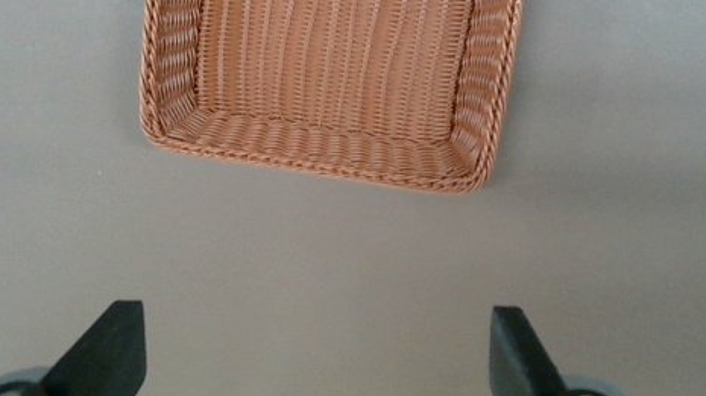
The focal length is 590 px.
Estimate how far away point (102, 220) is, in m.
0.650
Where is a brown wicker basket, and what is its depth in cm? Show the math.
Position in the image: (325, 41)
Edges: (146, 14), (511, 70)
Span in pixels = sqrt((511 - 146)^2 + (70 - 14)^2) = 369 px
Actual span: about 34.4 cm
Depth = focal length * actual span / span in pixels = 590 * 34.4 / 369 = 55.0 cm
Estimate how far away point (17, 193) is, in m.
0.648
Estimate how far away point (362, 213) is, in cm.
64.0
